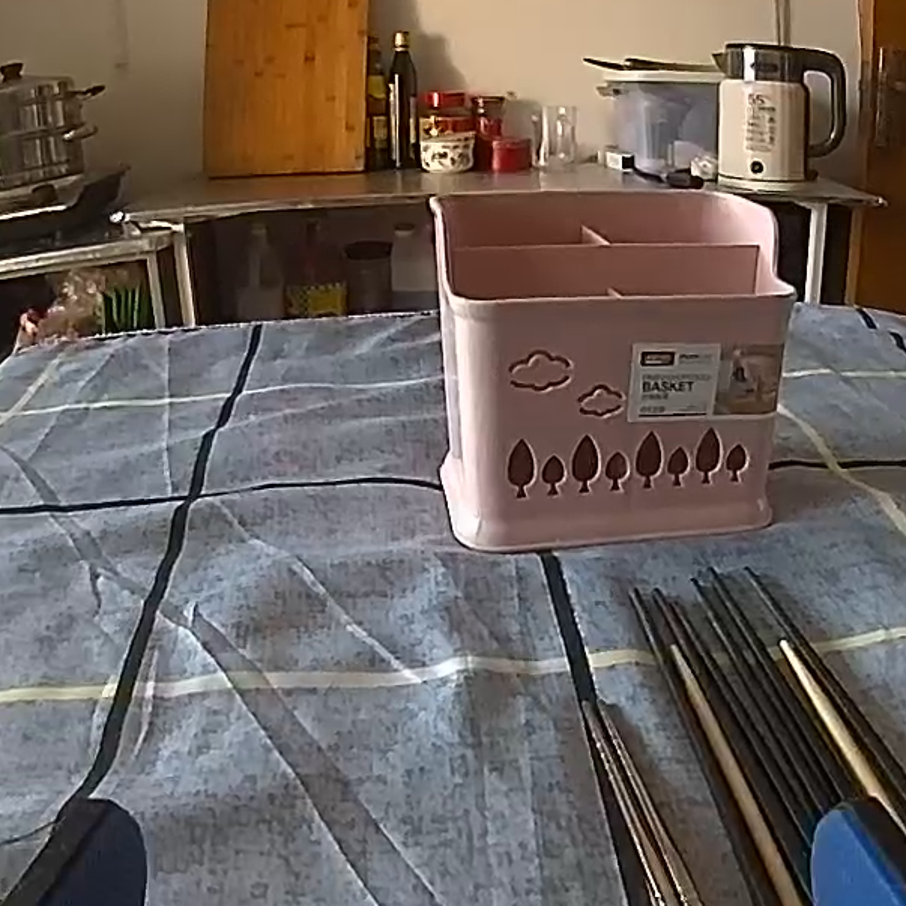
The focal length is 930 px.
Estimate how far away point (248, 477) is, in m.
0.465
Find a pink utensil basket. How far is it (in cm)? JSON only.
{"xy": [613, 331], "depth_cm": 36.4}
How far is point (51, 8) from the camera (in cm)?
145.2
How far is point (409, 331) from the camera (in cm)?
68.0
